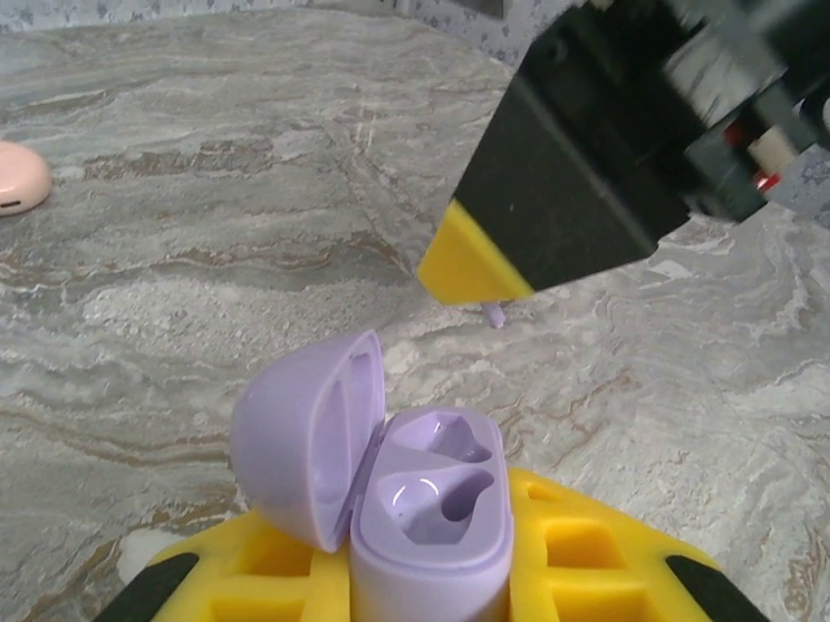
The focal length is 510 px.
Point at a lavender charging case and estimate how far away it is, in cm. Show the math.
Location: (416, 489)
Edge pixels: (236, 476), (506, 476)
Apparent size = 506 - 236 = 270 px
True size ≈ 3.4 cm
Distance = focal length * true size / apparent size = 510 * 3.4 / 270 = 6.4 cm
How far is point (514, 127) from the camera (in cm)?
11.8
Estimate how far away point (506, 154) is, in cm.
12.0
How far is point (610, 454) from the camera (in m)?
0.247
